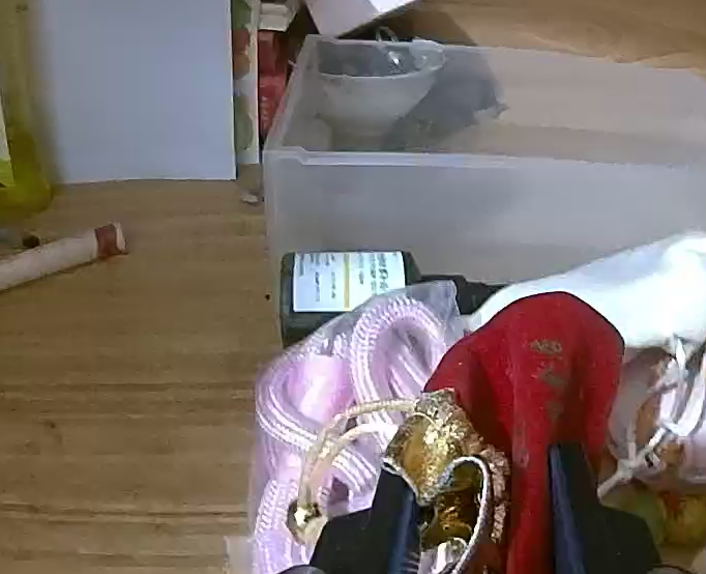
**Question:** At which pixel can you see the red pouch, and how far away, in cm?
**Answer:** (539, 400), 11.5 centimeters

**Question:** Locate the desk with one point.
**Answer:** (0, 462)

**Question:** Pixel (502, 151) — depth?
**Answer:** Maybe 40.4 centimeters.

